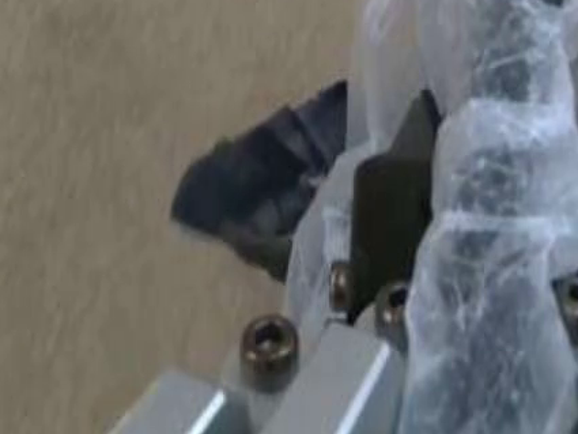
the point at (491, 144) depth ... 10.2 cm
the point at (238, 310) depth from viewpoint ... 38.9 cm
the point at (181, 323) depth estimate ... 38.7 cm
